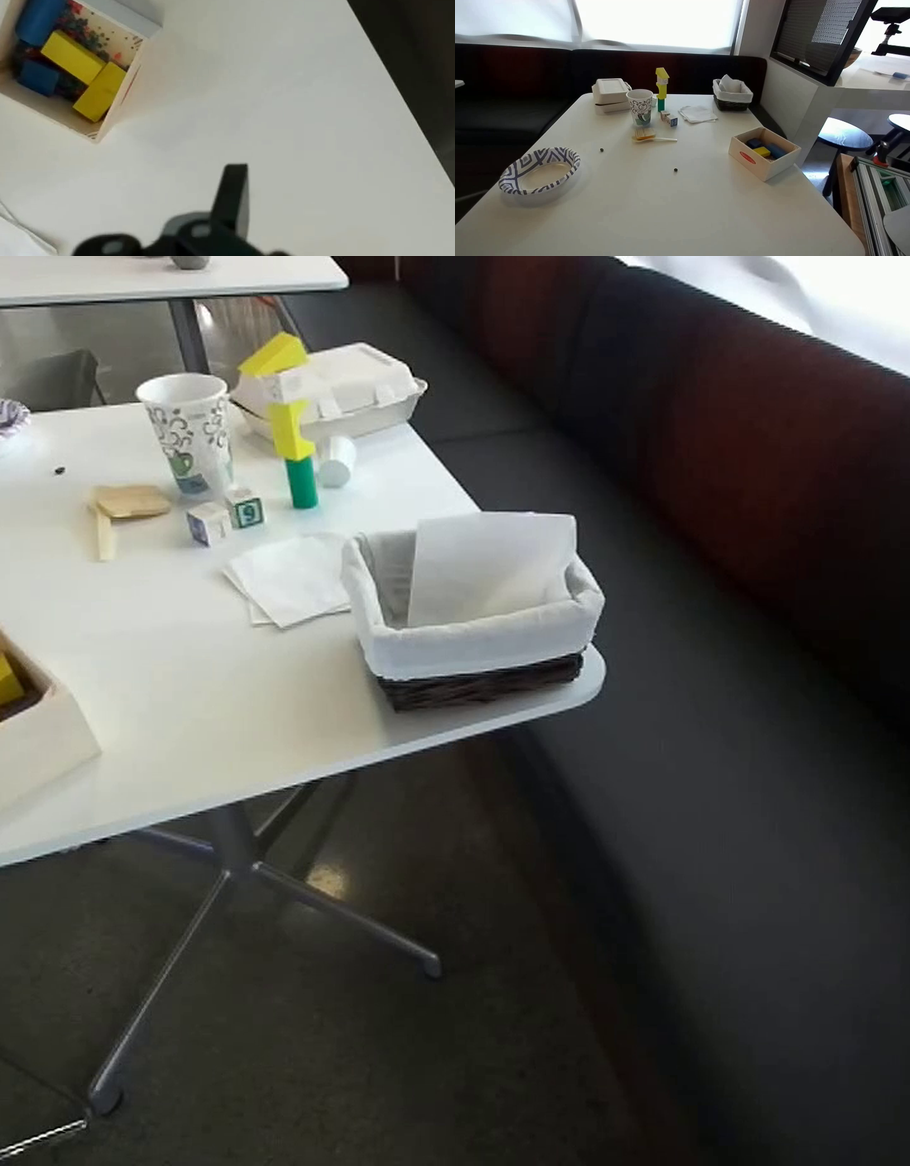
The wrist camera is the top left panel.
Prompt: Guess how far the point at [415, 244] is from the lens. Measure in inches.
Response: It's roughly 24.2 inches from the lens.

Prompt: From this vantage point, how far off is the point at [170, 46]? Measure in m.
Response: About 0.560 metres.

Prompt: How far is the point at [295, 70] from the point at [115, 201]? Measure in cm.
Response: Close to 27.9 centimetres.

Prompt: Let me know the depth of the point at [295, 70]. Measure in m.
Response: Somewhere near 0.555 metres.

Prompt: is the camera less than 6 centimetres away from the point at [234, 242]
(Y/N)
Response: N

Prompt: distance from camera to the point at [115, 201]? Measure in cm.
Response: Somewhere near 63.2 centimetres.

